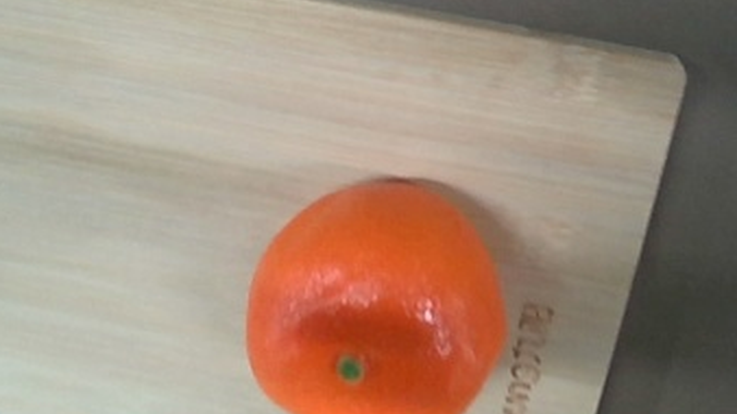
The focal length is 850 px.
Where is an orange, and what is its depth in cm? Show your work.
Position in the image: (373, 314)
Edge pixels: (275, 240), (482, 385)
Size in the image = sqrt((482 - 275)**2 + (385 - 240)**2) = 253 px
Real size ~ 7.1 cm
Depth = focal length * real size / size in the image = 850 * 7.1 / 253 = 23.9 cm
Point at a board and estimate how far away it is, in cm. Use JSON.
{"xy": [142, 162], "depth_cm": 27.5}
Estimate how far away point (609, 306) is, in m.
0.271
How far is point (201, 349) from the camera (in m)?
0.297
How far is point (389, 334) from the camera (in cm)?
22.5
